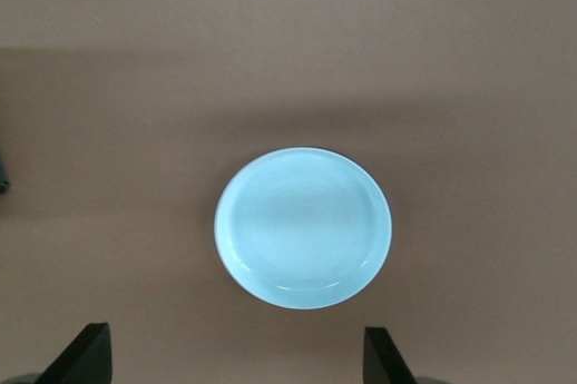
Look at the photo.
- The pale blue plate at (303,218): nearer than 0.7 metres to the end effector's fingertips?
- yep
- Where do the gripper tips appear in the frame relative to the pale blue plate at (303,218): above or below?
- below
